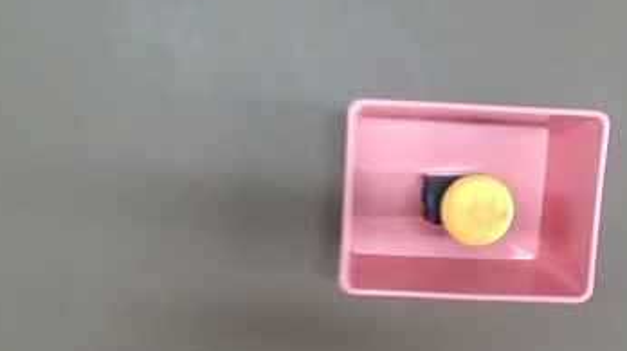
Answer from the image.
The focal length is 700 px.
Between the yellow cap and the pink box, the lens is nearest to the yellow cap.
Width-wise, the yellow cap comes in at 0.040 meters.
The 3D distance between the pink box at (546,152) and the yellow cap at (478,202) comes to 0.106 meters.
